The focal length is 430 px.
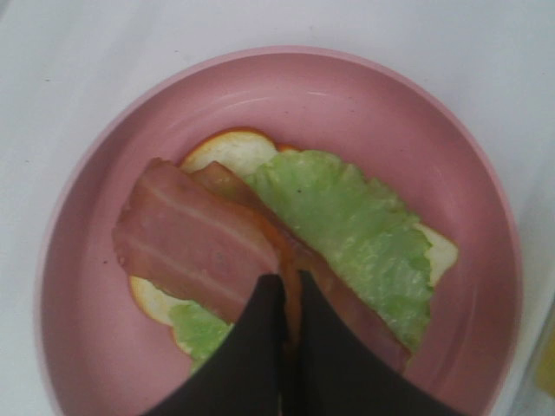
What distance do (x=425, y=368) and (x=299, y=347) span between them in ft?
0.494

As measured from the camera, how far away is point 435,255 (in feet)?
0.662

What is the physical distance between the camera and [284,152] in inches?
7.53

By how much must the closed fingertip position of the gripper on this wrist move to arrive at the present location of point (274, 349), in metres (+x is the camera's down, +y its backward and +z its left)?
(-0.001, 0.038, 0.001)

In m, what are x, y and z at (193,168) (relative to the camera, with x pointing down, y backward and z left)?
(-0.010, -0.187, 0.036)

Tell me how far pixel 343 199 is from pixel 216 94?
0.248ft

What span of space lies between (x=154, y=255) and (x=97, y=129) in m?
0.088

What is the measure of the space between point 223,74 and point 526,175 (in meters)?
0.170

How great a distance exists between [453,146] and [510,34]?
8.5 centimetres

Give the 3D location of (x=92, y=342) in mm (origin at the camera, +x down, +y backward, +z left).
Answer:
(65, -190, 80)

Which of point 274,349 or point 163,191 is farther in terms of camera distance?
point 163,191

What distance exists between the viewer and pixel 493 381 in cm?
19.5

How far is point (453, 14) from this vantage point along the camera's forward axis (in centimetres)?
23.3

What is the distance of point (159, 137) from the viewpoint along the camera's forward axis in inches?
7.79

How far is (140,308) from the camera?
0.598 ft

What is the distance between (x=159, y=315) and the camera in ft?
0.589

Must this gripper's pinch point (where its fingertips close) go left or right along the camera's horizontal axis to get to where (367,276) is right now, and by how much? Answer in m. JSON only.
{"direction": "right", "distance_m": 0.040}

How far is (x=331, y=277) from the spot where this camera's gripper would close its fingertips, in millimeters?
62

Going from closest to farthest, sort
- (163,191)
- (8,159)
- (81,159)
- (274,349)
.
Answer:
1. (274,349)
2. (163,191)
3. (81,159)
4. (8,159)

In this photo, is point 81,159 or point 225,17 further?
point 225,17

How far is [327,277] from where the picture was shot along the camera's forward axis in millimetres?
176

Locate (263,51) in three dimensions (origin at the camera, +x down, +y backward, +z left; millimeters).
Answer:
(-61, -188, 6)

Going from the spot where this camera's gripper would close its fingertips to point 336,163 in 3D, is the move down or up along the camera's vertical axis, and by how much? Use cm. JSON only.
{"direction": "up", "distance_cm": 4.4}

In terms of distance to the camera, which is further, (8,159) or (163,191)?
(8,159)

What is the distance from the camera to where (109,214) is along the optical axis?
7.69 inches

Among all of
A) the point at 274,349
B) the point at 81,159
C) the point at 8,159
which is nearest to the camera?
the point at 274,349

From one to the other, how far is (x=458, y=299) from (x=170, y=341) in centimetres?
14.1
